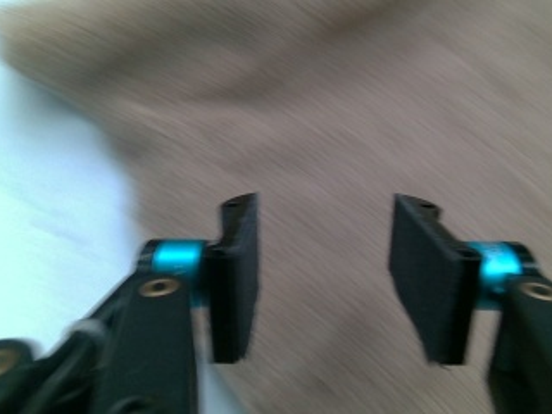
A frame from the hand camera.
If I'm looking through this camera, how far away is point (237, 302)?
Roughly 7.8 centimeters.
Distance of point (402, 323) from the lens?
Roughly 13.3 centimeters.
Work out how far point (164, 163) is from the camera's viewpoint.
Roughly 16.7 centimeters.
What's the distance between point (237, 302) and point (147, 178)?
Roughly 10.3 centimeters.
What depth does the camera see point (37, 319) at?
Roughly 13.5 centimeters.
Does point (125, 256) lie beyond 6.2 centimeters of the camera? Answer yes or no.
Yes.
